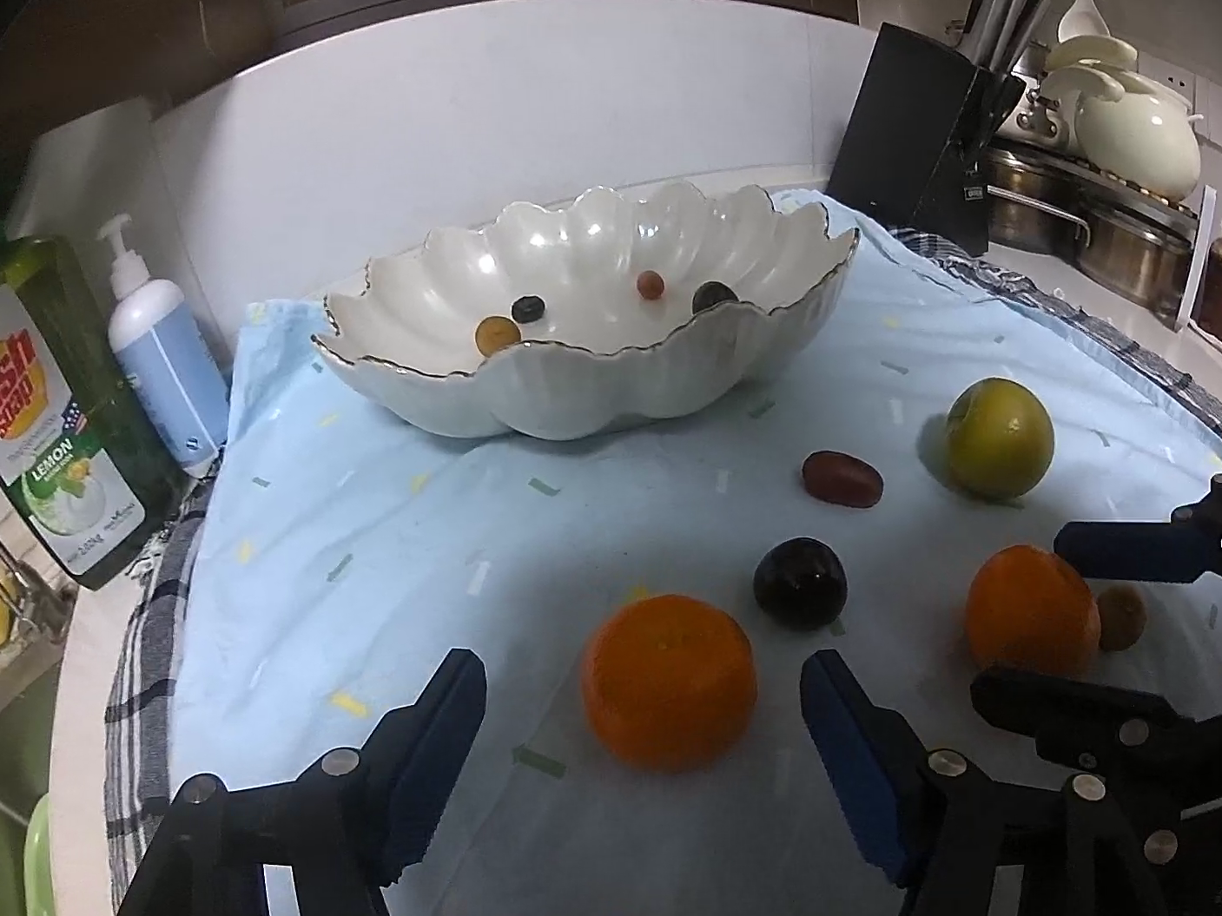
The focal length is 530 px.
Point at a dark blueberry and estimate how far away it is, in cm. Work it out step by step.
Pixel: (800, 579)
Edges: (771, 616), (834, 553)
Apparent size = sqrt((834 - 771)^2 + (616 - 553)^2) = 89 px
Physical size ≈ 2.6 cm
Depth = focal length * physical size / apparent size = 530 * 2.6 / 89 = 15.5 cm
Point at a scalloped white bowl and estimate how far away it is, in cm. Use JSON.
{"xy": [606, 359], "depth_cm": 16.3}
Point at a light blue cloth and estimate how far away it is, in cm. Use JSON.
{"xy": [597, 908], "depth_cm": 10.4}
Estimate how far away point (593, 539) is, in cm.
19.1
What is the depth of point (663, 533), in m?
0.189
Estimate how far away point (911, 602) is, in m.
0.157
